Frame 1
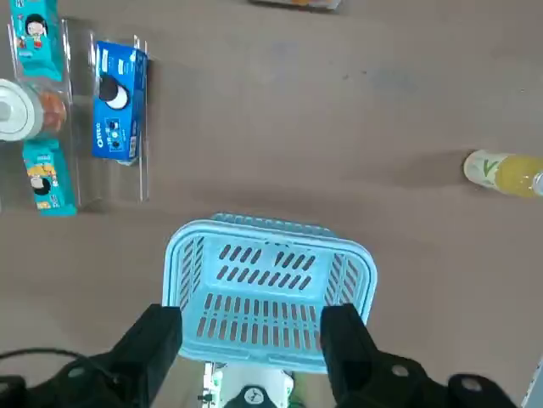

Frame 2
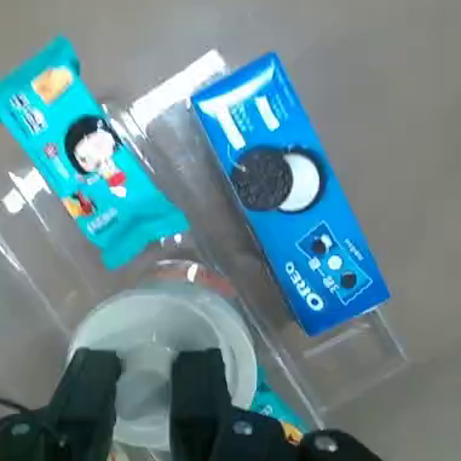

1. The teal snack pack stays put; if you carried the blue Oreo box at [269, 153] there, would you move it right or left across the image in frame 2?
left
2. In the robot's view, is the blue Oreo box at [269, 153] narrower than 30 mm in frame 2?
no
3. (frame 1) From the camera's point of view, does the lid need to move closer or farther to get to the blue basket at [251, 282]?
farther
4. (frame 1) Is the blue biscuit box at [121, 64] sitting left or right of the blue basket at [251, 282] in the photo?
left
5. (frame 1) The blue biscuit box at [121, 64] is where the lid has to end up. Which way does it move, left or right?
right
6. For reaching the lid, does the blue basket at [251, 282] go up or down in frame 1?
up
